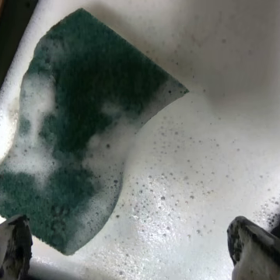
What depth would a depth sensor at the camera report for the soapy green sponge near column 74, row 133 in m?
approx. 0.137 m

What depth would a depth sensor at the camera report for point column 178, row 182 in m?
approx. 0.167 m

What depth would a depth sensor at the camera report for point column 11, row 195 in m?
approx. 0.138 m

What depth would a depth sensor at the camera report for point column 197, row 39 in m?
approx. 0.152 m

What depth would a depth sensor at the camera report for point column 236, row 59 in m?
approx. 0.154 m

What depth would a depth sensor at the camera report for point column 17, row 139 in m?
approx. 0.139 m

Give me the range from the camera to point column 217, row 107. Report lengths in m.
approx. 0.159 m

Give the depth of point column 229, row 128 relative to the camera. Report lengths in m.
approx. 0.161 m

